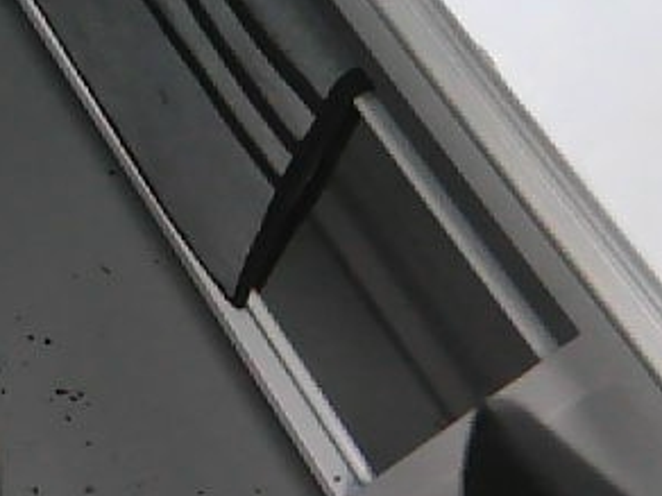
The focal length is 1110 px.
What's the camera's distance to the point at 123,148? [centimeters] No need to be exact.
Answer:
76 centimeters
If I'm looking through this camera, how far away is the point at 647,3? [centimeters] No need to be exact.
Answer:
33 centimeters
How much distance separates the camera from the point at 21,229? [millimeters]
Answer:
1157 millimeters
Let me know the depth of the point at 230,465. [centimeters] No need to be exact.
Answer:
112 centimeters
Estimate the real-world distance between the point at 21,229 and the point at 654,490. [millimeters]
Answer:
848 millimeters
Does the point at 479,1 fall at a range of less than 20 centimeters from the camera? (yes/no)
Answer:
No
